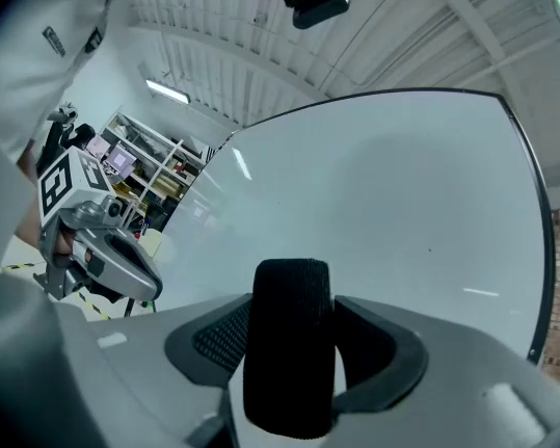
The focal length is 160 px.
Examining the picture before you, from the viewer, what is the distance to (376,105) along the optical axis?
11.84 inches

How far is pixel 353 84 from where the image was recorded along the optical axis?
135.9cm

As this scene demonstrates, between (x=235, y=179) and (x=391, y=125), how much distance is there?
0.466 m

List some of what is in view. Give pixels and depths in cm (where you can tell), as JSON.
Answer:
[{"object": "eraser", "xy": [288, 367]}, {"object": "whiteboard", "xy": [398, 212], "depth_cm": 17.0}]

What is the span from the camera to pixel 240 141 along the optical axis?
74.9 centimetres

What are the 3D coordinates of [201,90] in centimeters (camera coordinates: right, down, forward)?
(-165.1, -262.6, 241.8)

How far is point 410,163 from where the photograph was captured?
186mm

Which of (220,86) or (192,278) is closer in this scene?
(192,278)

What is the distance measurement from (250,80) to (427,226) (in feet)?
9.261

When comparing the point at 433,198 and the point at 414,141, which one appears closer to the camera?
the point at 433,198

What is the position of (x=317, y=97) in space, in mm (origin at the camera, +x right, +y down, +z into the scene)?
(465, -1687, 1691)

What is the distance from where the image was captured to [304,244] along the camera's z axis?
0.230 meters

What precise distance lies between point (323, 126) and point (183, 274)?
0.572 metres

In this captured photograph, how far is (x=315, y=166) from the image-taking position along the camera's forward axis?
1.005 ft

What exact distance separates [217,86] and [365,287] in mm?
3475

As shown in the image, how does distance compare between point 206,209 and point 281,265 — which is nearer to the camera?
point 281,265

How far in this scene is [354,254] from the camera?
18.1cm

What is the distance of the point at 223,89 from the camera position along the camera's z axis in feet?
7.280
